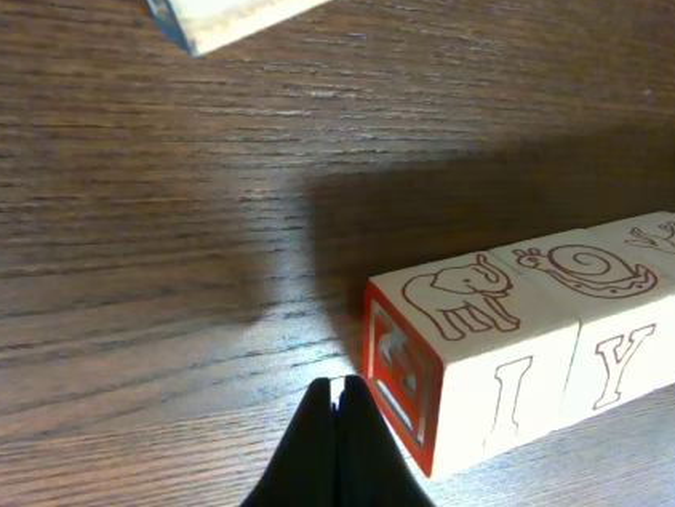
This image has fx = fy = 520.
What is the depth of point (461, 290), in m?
0.104
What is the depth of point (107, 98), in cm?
7.7
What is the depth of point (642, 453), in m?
0.200
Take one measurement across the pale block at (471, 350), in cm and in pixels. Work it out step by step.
Actual span: about 3.9 cm
Endpoints: (442, 261), (505, 450)
Span in the image = sqrt((505 - 442)^2 + (450 - 261)^2) = 199 px
